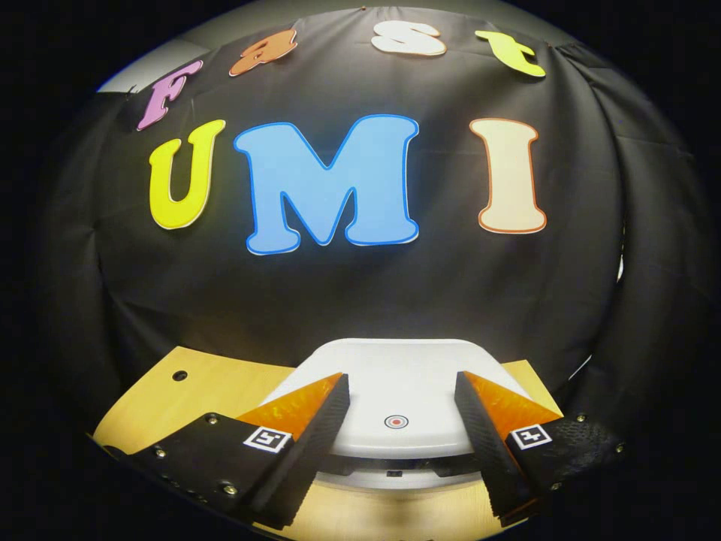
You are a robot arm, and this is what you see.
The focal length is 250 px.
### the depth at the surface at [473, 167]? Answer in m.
0.387 m

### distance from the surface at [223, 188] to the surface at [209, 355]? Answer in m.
0.556 m

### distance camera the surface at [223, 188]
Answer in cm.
43.4 cm

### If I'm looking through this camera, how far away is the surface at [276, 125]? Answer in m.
0.386 m

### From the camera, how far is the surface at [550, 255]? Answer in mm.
414 mm

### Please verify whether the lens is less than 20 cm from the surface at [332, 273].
no

